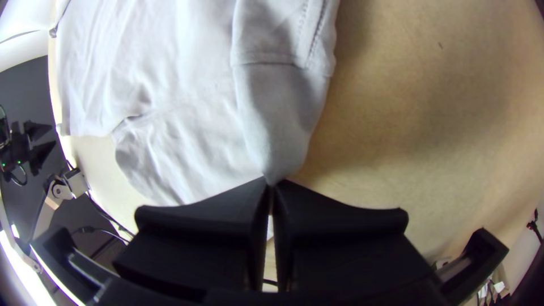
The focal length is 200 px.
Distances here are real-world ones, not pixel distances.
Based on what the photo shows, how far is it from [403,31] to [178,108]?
0.141 meters

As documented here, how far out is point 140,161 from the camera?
157 mm

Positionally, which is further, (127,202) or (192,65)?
(127,202)

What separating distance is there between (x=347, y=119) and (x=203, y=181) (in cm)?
10.6

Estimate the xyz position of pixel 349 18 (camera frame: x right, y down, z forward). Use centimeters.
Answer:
(3.9, -5.4, 7.8)

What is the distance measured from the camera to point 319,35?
3.07 inches

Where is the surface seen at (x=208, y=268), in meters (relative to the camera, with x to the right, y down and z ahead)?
(-0.012, 0.028, 0.030)

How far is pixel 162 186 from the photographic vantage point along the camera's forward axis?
0.515 ft

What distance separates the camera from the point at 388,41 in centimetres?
7.6

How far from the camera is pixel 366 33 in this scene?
79mm

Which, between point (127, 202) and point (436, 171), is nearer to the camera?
point (436, 171)

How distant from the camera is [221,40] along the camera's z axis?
97mm

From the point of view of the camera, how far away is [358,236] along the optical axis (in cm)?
3.6

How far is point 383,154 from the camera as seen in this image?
0.096m

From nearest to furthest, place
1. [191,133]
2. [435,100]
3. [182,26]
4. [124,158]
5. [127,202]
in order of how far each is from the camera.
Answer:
[435,100] < [182,26] < [191,133] < [124,158] < [127,202]

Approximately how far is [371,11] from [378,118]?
0.182ft

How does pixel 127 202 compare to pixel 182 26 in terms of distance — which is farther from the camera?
pixel 127 202

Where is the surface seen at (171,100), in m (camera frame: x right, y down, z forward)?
(-0.068, -0.020, 0.120)

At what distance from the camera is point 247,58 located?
3.59 inches

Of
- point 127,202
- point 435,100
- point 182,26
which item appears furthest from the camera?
point 127,202

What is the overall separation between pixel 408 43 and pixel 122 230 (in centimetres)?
57.0

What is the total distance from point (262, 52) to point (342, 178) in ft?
0.274

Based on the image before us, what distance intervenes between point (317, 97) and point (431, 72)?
0.066 metres
